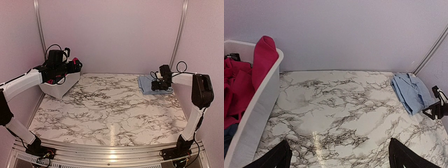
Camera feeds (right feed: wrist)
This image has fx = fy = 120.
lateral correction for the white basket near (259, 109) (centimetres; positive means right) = -17.5
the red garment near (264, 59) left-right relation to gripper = left
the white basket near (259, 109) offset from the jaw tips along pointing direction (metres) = 0.115
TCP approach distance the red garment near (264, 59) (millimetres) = 186
